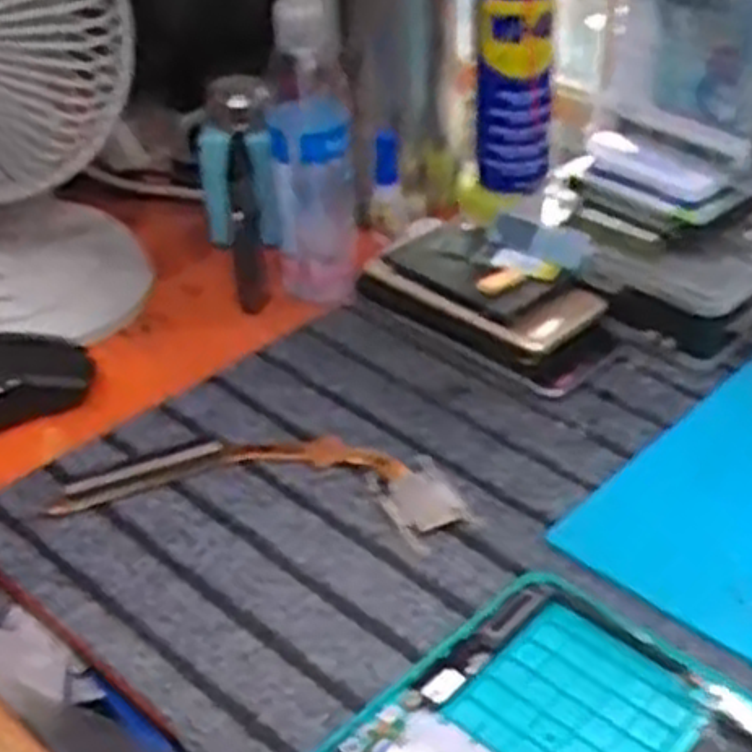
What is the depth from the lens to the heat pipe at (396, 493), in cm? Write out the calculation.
Edge pixels: (71, 483), (472, 519)
Real size across the view ≈ 20.7 cm
Size in the image = √((472 - 71)² + (519 - 483)²) = 403 px
Focal length ≈ 1140 px
Distance = focal length × real size / size in the image = 1140 × 20.7 / 403 = 58.6 cm
